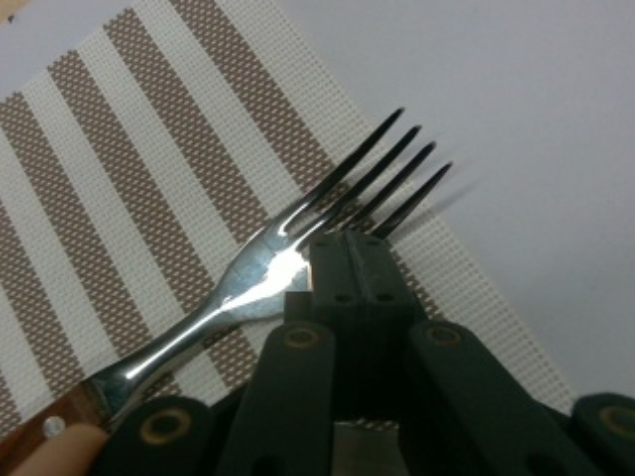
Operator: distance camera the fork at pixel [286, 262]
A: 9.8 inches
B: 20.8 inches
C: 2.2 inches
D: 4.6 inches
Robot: D
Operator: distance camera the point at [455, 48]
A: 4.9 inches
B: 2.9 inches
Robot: A
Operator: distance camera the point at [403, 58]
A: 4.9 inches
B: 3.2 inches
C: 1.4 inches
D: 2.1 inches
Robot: A
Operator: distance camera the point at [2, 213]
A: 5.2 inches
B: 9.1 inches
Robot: A
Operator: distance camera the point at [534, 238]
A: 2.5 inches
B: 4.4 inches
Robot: B
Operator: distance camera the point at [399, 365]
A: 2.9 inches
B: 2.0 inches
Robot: A
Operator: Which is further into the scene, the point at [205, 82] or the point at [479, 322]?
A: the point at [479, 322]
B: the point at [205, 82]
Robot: B
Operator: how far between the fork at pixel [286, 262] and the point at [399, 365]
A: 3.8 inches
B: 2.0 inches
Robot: B
